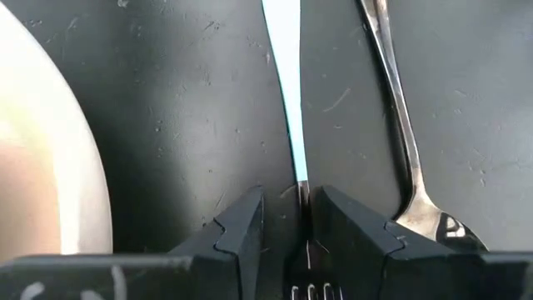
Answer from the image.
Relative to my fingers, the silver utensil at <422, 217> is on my right.
